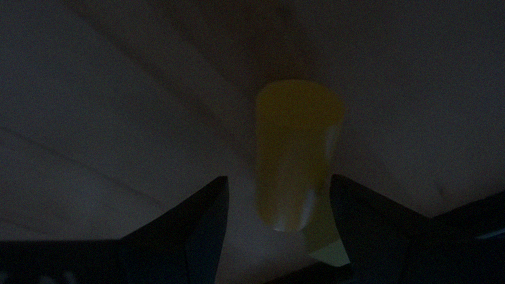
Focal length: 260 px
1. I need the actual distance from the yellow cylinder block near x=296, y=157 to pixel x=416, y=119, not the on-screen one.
6.9 cm
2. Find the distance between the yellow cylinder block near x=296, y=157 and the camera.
8.4 cm
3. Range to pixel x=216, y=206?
8.5 cm
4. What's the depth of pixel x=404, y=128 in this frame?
11.9 cm
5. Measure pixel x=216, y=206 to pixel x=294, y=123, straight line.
3.7 cm
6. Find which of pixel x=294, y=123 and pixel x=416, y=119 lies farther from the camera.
pixel x=416, y=119
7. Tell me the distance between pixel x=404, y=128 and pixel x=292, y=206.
6.6 cm
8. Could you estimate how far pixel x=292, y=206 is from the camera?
10.1 cm
